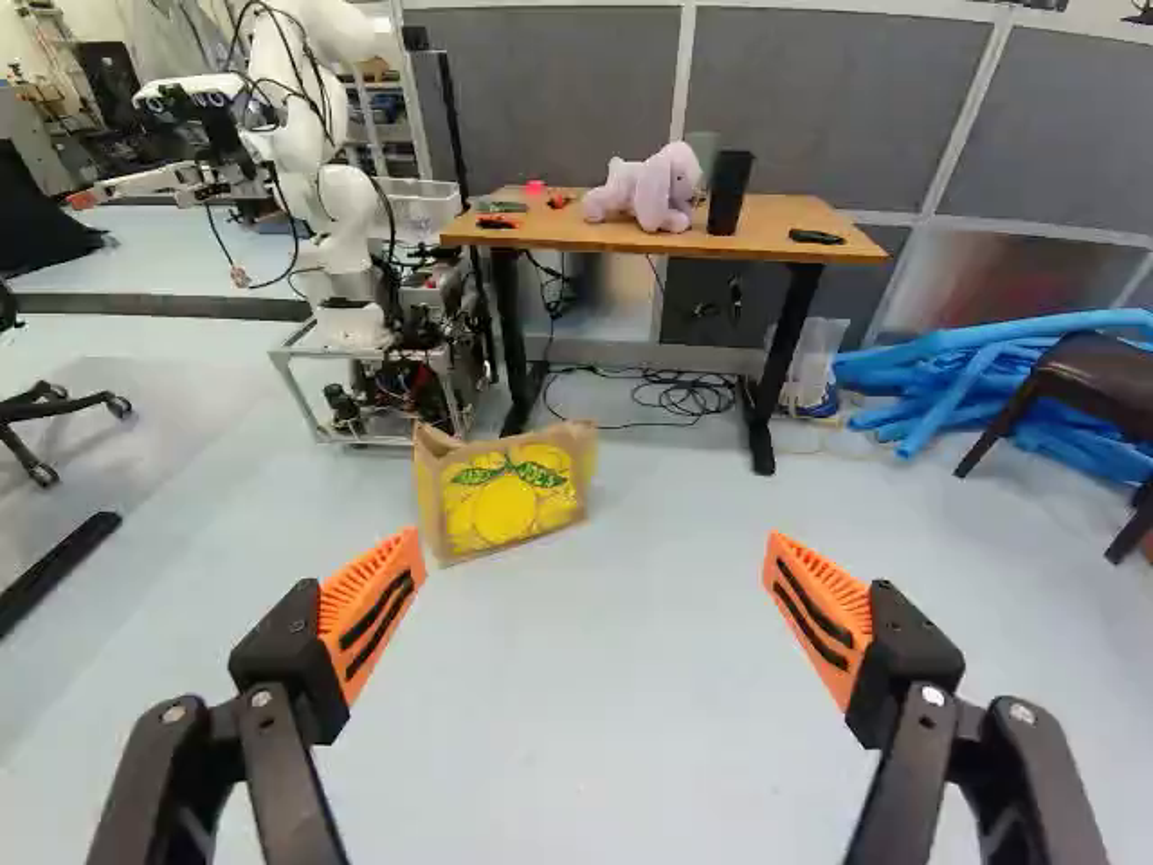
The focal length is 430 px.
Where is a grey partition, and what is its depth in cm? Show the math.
Pixel: (829, 109)
Edge pixels: (688, 96), (956, 119)
Size in pixels = sqrt((956 - 688)^2 + (119 - 96)^2) = 269 px
Physical size ≈ 80.0 cm
Distance from the camera = focal length * physical size / size in pixels = 430 * 80.0 / 269 = 127.9 cm
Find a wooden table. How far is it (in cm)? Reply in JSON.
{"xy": [775, 247], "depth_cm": 101.0}
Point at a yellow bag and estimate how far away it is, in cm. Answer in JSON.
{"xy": [514, 505], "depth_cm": 117.4}
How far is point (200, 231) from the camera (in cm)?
362.7
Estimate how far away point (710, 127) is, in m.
1.349
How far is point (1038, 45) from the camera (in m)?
1.102
